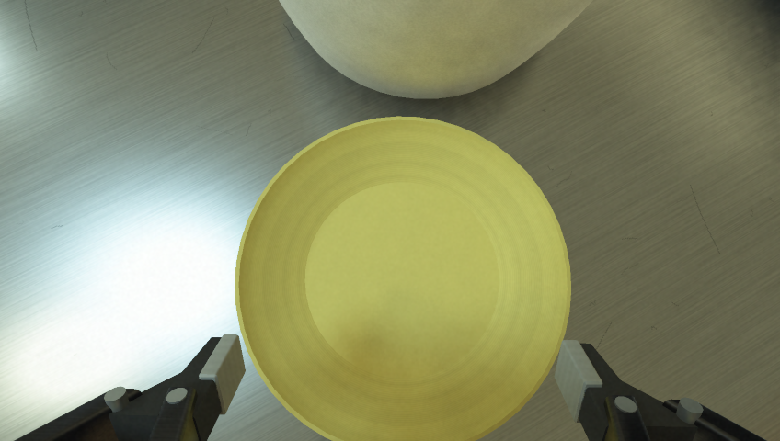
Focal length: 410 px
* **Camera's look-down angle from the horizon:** 81°
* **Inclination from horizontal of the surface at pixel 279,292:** 28°
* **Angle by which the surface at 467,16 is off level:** 88°
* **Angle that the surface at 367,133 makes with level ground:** 40°
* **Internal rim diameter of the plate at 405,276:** 0.15 metres
